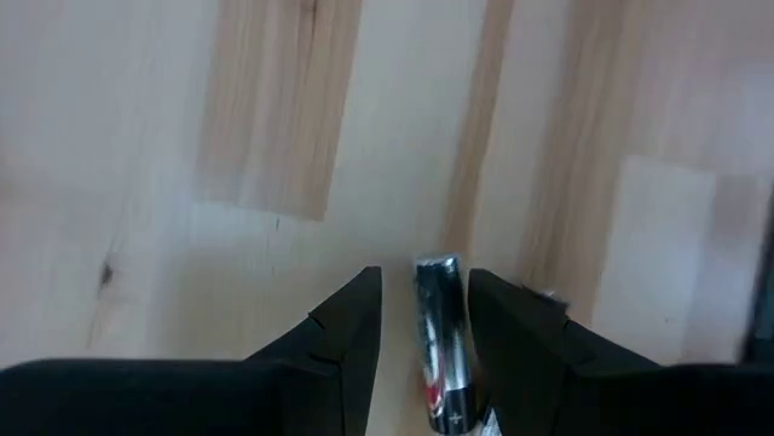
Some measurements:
relative position of the battery at (440, 333) wrt fingertips in gripper coords
Roughly is fine.
right: 3 mm, down: 7 mm and back: 10 mm
